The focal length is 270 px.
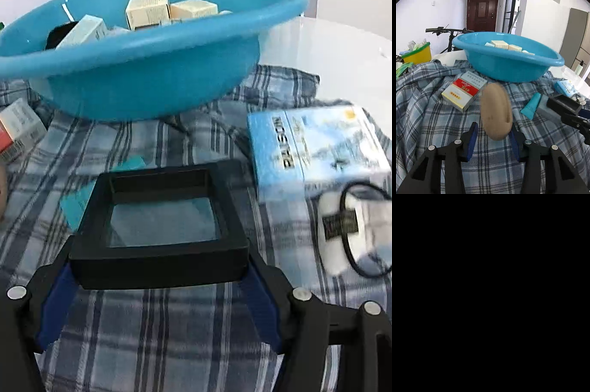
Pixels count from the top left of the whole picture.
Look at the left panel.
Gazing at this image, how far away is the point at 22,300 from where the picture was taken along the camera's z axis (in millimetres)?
64

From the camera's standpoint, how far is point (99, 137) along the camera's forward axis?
21.9cm

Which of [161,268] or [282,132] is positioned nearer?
[161,268]

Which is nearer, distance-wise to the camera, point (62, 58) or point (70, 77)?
point (62, 58)

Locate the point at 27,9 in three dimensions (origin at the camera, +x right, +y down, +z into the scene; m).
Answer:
(-0.662, -0.752, 0.710)

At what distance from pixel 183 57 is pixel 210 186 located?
3.29 inches

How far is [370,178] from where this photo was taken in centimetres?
13.4

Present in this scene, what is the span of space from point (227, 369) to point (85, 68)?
6.84 inches

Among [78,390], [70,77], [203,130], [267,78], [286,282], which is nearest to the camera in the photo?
[286,282]

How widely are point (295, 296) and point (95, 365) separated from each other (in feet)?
0.393

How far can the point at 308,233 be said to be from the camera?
149mm

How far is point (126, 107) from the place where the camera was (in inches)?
7.40

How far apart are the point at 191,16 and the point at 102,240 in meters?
0.290

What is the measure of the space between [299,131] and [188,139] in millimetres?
83

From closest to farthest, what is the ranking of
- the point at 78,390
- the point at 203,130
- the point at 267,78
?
the point at 78,390, the point at 203,130, the point at 267,78

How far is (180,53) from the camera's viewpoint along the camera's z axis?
0.146 meters

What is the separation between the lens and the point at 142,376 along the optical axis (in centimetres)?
12.0

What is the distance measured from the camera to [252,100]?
23.0 centimetres

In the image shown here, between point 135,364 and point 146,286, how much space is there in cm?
6.6

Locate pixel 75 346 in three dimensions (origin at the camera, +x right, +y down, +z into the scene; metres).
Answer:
(-0.068, 0.093, 0.130)

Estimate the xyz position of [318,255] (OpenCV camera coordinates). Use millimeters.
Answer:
(73, 36, 143)

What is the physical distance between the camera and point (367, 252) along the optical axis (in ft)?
0.411

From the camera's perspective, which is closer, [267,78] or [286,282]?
[286,282]
